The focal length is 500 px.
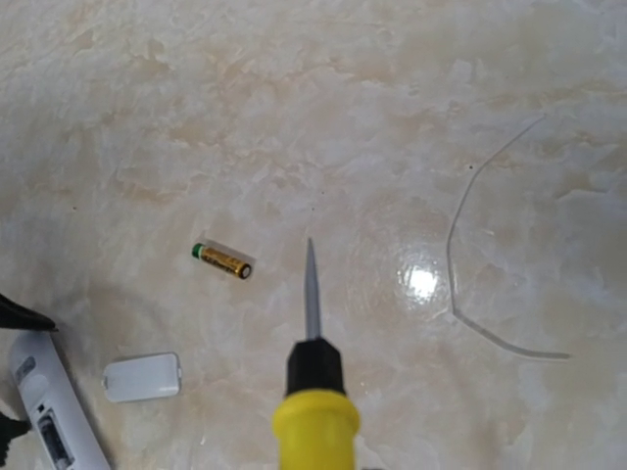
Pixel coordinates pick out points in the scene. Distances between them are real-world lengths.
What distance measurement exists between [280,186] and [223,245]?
5.3 cm

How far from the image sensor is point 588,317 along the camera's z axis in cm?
22.7

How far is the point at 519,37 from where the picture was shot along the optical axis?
0.916 ft

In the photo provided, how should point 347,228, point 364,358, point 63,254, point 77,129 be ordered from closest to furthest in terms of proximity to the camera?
1. point 364,358
2. point 347,228
3. point 63,254
4. point 77,129

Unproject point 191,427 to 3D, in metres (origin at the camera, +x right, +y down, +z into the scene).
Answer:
(-0.074, 0.121, 0.299)

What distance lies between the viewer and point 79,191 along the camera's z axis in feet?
1.304

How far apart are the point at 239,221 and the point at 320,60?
4.88 inches

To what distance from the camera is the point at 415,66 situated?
302 millimetres

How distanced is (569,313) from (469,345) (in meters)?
0.053

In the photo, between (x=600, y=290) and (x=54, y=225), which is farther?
(x=54, y=225)

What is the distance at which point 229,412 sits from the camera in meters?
0.291

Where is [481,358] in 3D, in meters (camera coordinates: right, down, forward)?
(0.088, 0.063, 0.243)

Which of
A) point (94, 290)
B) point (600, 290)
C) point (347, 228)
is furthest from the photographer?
point (94, 290)

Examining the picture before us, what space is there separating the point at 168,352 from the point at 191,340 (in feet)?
0.067

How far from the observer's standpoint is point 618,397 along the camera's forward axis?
0.212 meters

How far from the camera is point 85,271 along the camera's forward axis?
37.0 cm

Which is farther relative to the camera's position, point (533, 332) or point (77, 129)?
point (77, 129)

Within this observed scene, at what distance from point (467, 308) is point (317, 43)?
0.680ft

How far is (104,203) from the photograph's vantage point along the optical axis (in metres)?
0.381

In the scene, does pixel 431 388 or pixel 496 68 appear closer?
pixel 431 388

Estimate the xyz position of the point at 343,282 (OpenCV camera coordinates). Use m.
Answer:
(0.020, 0.027, 0.285)

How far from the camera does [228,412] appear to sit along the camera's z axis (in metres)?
0.291

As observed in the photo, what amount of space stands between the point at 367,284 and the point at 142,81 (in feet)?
0.871
